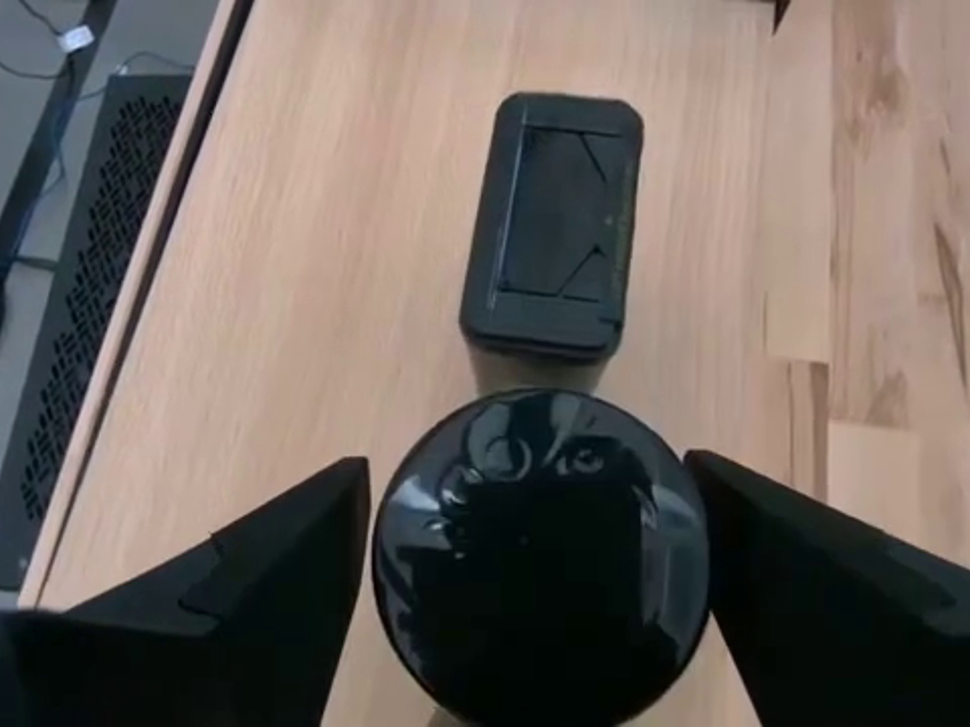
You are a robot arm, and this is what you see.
Question: I'd like the distance from the camera to the black lid at pixel <538, 568>. A rough figure will do.
Answer: 8 centimeters

